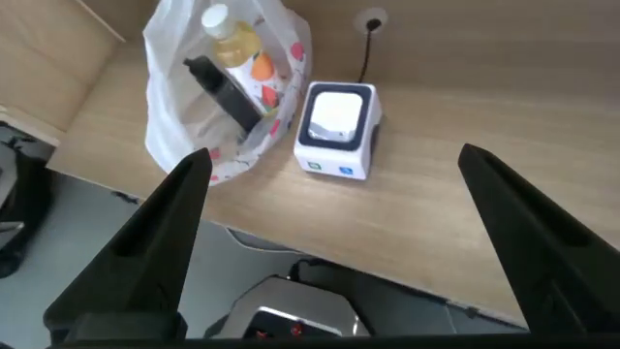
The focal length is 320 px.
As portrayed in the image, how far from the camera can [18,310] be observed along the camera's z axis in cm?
135.5

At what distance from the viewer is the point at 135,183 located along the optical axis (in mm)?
526

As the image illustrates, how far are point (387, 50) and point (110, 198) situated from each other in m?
1.52

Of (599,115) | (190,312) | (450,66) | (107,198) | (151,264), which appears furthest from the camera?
(107,198)

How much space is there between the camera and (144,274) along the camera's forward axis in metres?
0.07

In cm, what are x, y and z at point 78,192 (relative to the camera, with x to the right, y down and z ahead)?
(-116.3, 9.9, 158.0)

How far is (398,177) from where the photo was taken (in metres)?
0.41

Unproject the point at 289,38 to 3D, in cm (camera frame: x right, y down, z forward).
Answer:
(-3.4, -21.5, 50.8)

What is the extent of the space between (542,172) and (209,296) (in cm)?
111.7

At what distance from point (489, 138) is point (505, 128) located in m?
0.02

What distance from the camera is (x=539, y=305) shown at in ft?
0.26

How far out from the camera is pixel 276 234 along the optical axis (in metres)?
0.42

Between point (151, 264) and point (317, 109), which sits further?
point (317, 109)

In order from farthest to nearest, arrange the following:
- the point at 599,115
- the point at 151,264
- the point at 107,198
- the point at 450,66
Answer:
the point at 107,198, the point at 450,66, the point at 599,115, the point at 151,264

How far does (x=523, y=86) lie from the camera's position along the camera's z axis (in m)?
0.42

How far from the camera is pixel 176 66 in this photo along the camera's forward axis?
0.50m

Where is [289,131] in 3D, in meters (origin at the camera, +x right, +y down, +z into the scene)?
(-0.032, -0.063, 0.485)

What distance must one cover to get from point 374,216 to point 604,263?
329 millimetres

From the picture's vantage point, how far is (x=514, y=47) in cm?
44.4

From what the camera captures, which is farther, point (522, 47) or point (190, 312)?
point (190, 312)

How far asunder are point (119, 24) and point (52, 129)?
27.4 cm

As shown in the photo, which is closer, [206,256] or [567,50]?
[567,50]

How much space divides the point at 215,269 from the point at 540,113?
1.12 metres
